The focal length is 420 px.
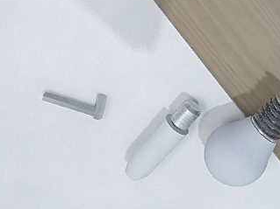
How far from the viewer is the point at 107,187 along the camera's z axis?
0.825 feet

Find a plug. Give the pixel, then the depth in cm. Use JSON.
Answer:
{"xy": [162, 141], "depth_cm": 21.3}

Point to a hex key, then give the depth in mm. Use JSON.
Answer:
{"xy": [79, 106], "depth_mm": 226}

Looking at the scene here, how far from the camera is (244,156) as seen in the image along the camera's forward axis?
19.0cm

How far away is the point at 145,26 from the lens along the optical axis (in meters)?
0.203

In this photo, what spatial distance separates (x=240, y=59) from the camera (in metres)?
0.203

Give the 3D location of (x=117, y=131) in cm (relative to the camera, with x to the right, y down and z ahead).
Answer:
(-1.2, 1.5, 23.3)

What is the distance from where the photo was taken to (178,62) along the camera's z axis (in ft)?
0.681

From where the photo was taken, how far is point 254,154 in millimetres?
191

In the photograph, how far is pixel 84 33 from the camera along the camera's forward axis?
0.211 meters

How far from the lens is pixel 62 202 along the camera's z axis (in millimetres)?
263

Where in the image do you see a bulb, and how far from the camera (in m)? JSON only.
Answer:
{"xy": [249, 143], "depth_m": 0.190}
